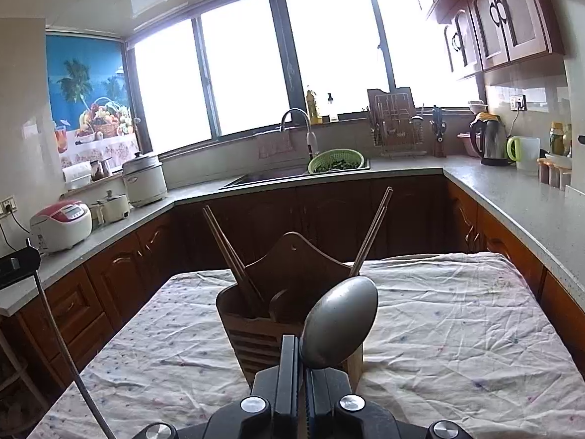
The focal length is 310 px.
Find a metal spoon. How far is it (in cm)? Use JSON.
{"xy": [338, 323], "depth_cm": 10.0}
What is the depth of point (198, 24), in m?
1.740
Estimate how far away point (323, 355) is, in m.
0.097
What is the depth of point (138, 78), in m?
2.000
